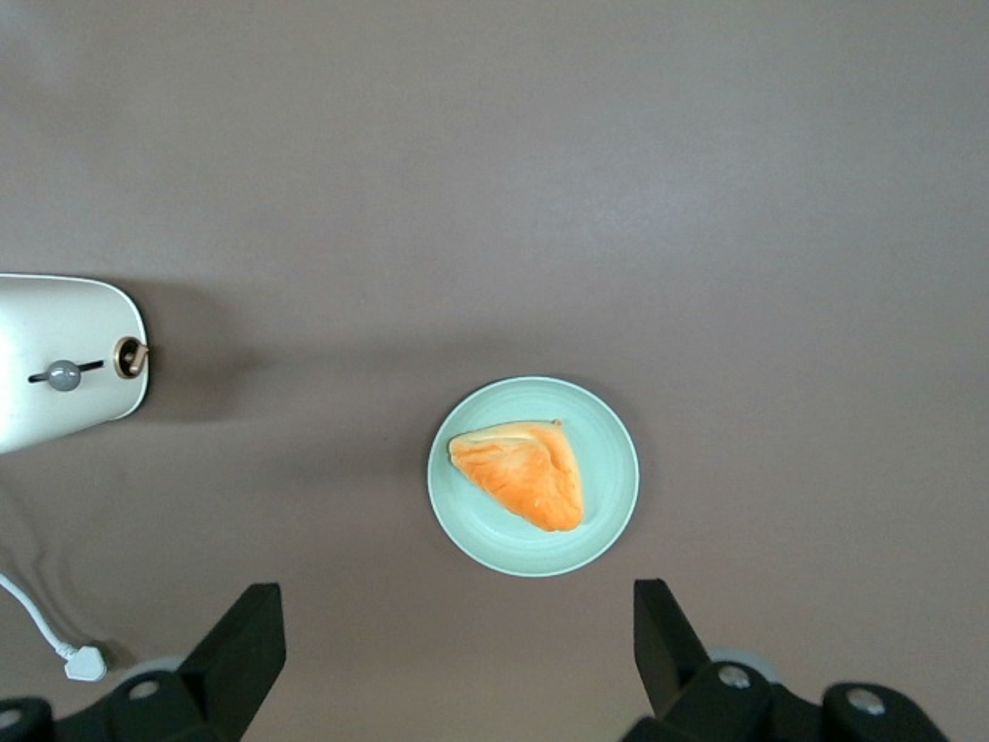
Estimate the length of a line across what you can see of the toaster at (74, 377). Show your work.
Real size ≈ 14.3 cm
Edges: (74, 277), (74, 432)
Apparent size = 432 − 277 = 155 px
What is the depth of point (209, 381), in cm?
58.6
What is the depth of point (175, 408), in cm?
59.3
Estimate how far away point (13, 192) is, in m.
0.56
